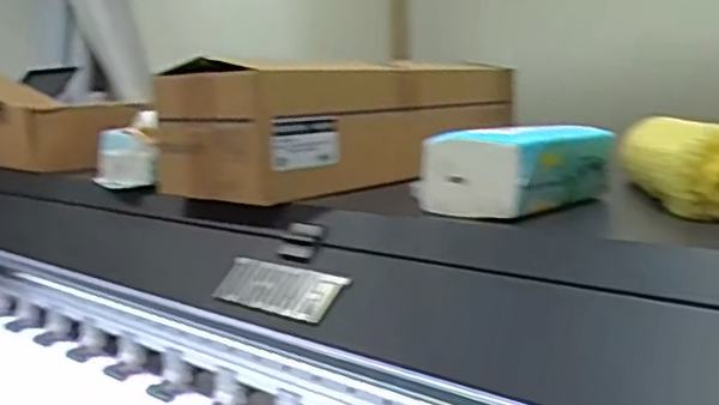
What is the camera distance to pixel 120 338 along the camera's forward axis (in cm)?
130.4

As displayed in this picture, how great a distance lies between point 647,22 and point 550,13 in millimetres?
207

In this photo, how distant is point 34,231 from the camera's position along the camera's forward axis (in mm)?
1171

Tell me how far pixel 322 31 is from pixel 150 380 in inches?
45.34

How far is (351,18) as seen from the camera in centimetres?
201.2

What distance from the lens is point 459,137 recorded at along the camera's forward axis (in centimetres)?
61.3

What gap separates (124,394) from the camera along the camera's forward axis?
119.4 centimetres

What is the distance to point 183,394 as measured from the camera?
3.808 feet

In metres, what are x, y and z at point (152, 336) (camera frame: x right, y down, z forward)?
(-0.357, 0.231, 1.247)

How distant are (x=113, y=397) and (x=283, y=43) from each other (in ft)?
3.852

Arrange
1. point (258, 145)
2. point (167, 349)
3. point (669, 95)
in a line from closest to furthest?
1. point (258, 145)
2. point (167, 349)
3. point (669, 95)

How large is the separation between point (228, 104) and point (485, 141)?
25.9 centimetres

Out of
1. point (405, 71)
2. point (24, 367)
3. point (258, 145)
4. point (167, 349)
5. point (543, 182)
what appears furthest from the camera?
point (24, 367)

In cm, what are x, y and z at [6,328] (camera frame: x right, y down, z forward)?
(-75.4, 27.0, 154.3)

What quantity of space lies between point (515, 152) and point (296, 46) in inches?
61.90

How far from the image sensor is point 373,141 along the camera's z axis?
875 millimetres

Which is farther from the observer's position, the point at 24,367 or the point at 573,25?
the point at 573,25

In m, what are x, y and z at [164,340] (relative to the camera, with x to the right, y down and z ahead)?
(-0.329, 0.234, 1.222)

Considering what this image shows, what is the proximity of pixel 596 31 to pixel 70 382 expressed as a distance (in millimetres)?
1295

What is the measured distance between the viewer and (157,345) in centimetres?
124.0

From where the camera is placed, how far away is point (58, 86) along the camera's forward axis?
95.70 inches

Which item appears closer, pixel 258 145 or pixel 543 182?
pixel 543 182

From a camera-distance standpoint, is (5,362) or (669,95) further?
(669,95)
